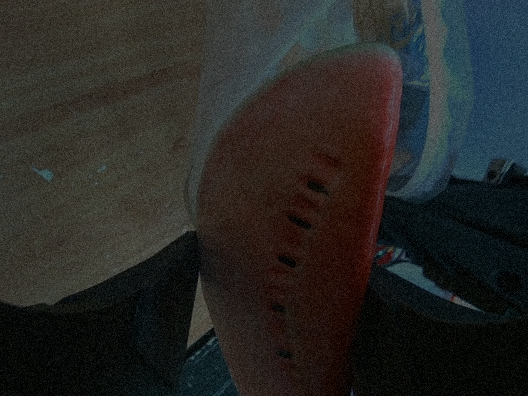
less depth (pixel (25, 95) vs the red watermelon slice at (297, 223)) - the red watermelon slice at (297, 223)
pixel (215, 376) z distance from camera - 14.9 inches
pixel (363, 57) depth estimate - 3.1 inches
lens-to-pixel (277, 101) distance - 3.6 inches
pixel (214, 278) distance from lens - 4.8 inches
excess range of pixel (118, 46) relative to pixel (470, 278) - 4.9 inches
